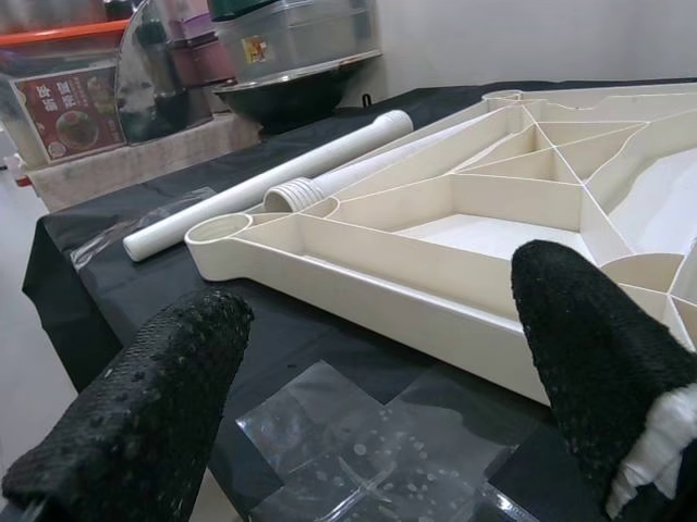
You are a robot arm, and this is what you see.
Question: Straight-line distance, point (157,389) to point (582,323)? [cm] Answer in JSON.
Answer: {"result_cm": 6.7}

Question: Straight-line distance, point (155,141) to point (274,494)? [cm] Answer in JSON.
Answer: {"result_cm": 108.4}

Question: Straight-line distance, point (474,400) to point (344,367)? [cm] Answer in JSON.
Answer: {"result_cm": 7.3}

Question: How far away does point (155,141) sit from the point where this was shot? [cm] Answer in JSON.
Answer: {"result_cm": 109.3}

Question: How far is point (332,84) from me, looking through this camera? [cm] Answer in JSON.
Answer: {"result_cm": 100.3}

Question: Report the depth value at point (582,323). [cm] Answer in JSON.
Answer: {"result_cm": 7.1}

